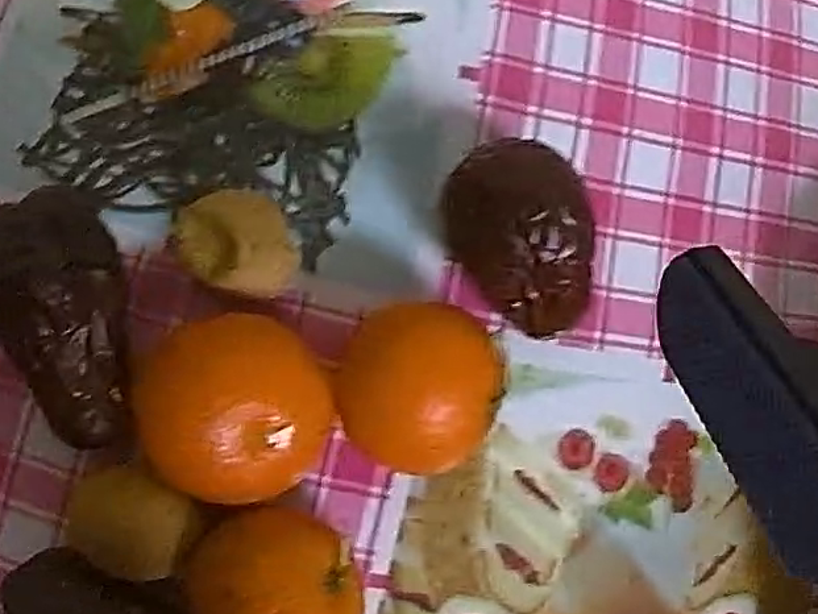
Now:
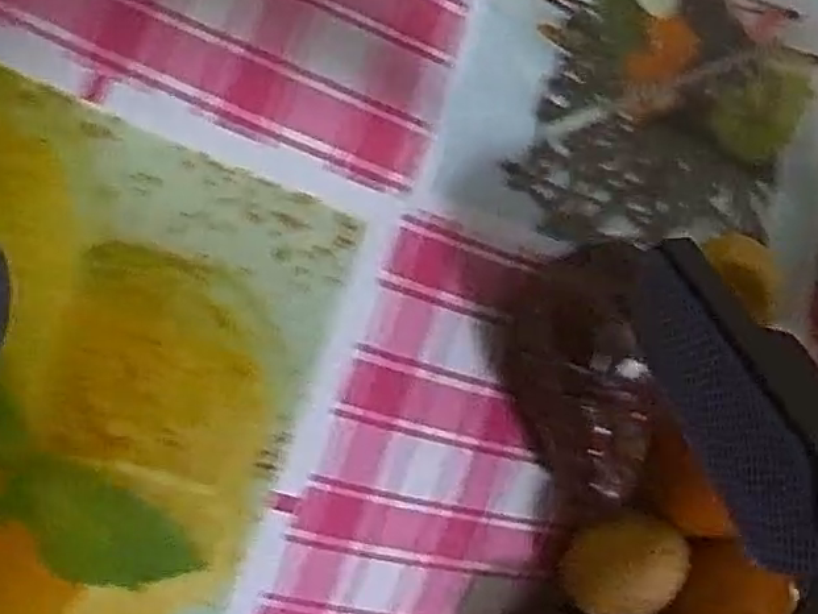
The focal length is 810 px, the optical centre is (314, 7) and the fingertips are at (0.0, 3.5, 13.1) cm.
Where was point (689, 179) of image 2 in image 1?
[228, 151]
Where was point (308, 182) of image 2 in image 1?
out of view
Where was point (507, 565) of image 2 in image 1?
[28, 503]
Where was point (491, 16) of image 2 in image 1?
[17, 36]
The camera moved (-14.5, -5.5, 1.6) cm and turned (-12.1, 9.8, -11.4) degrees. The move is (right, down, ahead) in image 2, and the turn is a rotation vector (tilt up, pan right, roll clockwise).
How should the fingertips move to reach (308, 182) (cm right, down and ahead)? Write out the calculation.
Match in image 1: out of view, so can't triangulate
Depth by eye ≈ 14.7 cm
Right of the camera = (x - centre x) × depth / focal length = (308 - 314) × 14.7 / 810 = -0.1 cm
Down from the camera = (y - centre y) × depth / focal length = (182 - 7) × 14.7 / 810 = 3.2 cm
Offset = (right, down, depth) - fingertips = (-0.1, 3.2, 14.7) - (0.0, 3.5, 13.1) = (-0.1, -0.3, 1.6) cm
Is that point where the fingertips would close? no
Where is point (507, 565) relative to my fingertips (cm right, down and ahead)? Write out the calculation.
Match in image 1: (28, 503)
Lens distortion: too large to triangulate
Depth by eye ≈ 13.6 cm
Right of the camera ≈ 4.0 cm
Down from the camera ≈ 11.6 cm
Offset = (right, down, depth) - fingertips = (4.0, 11.6, 13.6) - (0.0, 3.5, 13.1) = (4.0, 8.1, 0.5) cm
Is that point where the fingertips would close? no
